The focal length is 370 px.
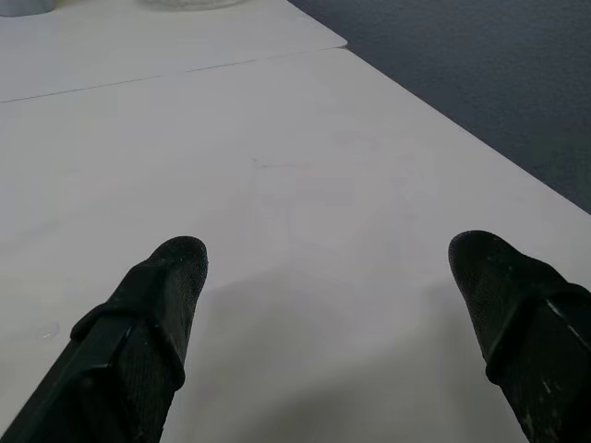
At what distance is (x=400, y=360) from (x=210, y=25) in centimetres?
38.1

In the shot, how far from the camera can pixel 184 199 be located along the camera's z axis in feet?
0.560

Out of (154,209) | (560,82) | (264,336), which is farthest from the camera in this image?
(560,82)

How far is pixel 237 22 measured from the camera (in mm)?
383

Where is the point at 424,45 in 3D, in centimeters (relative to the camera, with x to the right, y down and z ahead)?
(15.7, -21.0, 43.2)

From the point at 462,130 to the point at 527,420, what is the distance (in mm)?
193

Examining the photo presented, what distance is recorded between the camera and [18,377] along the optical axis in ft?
0.359

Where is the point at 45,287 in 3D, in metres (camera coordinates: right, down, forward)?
(-0.092, 0.025, 0.134)

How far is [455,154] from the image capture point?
0.200 m

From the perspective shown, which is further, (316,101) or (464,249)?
(316,101)

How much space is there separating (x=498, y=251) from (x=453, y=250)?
0.015m

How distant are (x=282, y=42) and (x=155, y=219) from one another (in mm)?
246

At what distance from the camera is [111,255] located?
0.145 m

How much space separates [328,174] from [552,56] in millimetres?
301

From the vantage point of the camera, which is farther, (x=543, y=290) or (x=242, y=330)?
(x=242, y=330)

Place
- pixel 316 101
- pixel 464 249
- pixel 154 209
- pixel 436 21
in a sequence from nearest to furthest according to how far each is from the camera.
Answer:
1. pixel 464 249
2. pixel 154 209
3. pixel 316 101
4. pixel 436 21

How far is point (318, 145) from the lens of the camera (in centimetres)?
20.5

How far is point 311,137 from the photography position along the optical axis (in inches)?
8.29

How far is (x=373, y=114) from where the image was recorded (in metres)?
0.233

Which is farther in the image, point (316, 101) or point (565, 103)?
point (565, 103)

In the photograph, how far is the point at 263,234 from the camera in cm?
15.2

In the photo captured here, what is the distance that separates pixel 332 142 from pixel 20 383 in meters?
0.171

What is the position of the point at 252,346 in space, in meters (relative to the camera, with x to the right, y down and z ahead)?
(-0.012, 0.038, 0.110)
